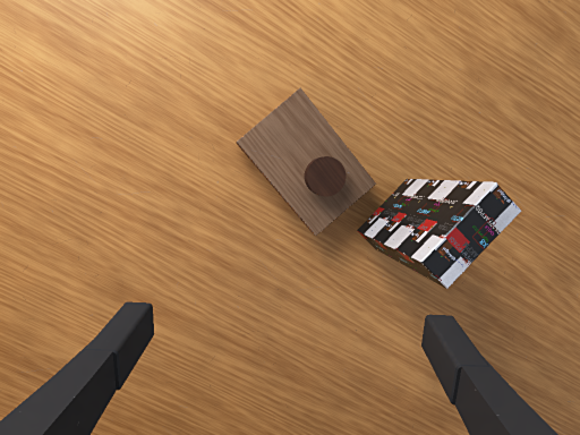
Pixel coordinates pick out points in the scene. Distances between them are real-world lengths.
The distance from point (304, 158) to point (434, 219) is 13 cm.
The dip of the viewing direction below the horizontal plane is 80°.
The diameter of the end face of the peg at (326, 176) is 4 cm.
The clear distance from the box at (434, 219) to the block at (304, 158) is 3 cm.
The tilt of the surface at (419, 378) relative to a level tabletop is 0°.
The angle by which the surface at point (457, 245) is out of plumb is 90°.
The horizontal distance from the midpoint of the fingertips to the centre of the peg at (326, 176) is 8 cm.
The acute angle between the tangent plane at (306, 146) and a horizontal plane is 0°.
